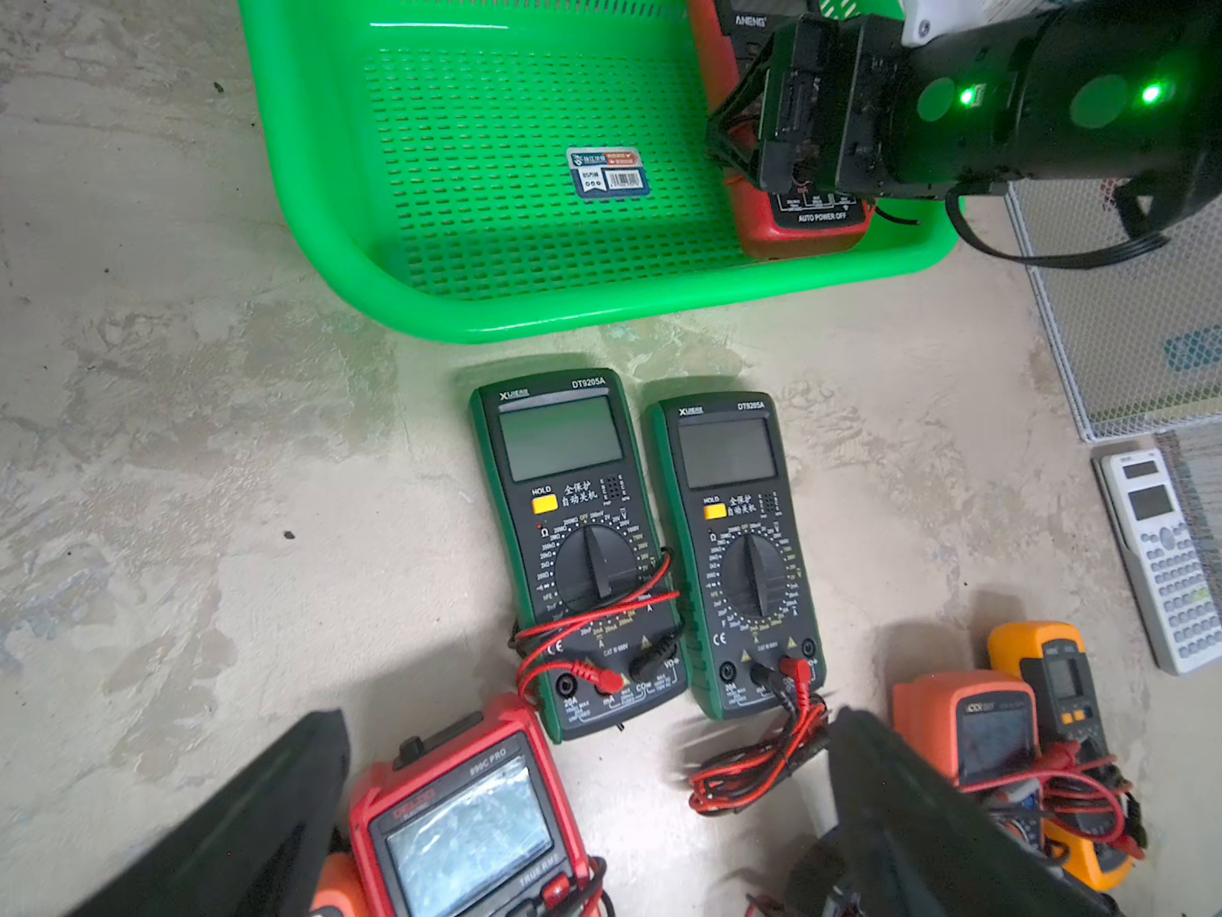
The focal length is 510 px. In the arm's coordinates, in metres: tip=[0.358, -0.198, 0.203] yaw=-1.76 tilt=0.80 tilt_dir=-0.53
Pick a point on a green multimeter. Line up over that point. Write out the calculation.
Green multimeter: pixel (745, 603)
Where the gripper would land: (478, 652)
Gap right in the picture: about 0.140 m
Gap up in the picture: about 0.022 m
Picture right, in the arm's axes = (cos(yaw), sin(yaw)) = (cos(-1.76), sin(-1.76)) = (-0.188, -0.982)
Picture up, in the arm's axes = (-sin(yaw), cos(yaw)) = (0.982, -0.188)
Move = gap right * picture right + gap up * picture up = 0.140 * (-0.188, -0.982) + 0.022 * (0.982, -0.188) = (-0.005, -0.142) m
Target = tip + move = (0.358, -0.198) + (-0.005, -0.142) = (0.353, -0.340) m
Distance to move = sqrt((-0.005)^2 + (-0.142)^2) = 0.142 m
Lined up already (within 0.02 m)? 0.142 >= 0.02, so no
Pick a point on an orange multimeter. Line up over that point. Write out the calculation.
Orange multimeter: pixel (1036, 651)
Where the gripper would land: (478, 652)
Gap right in the picture: about 0.344 m
Gap up in the picture: about -0.006 m
Picture right, in the arm's axes = (cos(yaw), sin(yaw)) = (cos(-1.76), sin(-1.76)) = (-0.188, -0.982)
Picture up, in the arm's axes = (-sin(yaw), cos(yaw)) = (0.982, -0.188)
Move = gap right * picture right + gap up * picture up = 0.344 * (-0.188, -0.982) + (-0.006) * (0.982, -0.188) = (-0.071, -0.337) m
Target = tip + move = (0.358, -0.198) + (-0.071, -0.337) = (0.287, -0.535) m
Distance to move = sqrt((-0.071)^2 + (-0.337)^2) = 0.344 m
Lined up already (within 0.02 m)? 0.344 >= 0.02, so no
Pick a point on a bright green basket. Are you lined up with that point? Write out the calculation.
Bright green basket: pixel (429, 106)
Where the gripper would land: (478, 652)
Gap right in the picture: about -0.048 m
Gap up in the picture: about 0.290 m
Picture right, in the arm's axes = (cos(yaw), sin(yaw)) = (cos(-1.76), sin(-1.76)) = (-0.188, -0.982)
Picture up, in the arm's axes = (-sin(yaw), cos(yaw)) = (0.982, -0.188)
Move = gap right * picture right + gap up * picture up = -0.048 * (-0.188, -0.982) + 0.290 * (0.982, -0.188) = (0.294, -0.007) m
Target = tip + move = (0.358, -0.198) + (0.294, -0.007) = (0.652, -0.205) m
Distance to move = sqrt(0.294^2 + (-0.007)^2) = 0.294 m
Lined up (within 0.02 m)? 0.294 >= 0.02, so no
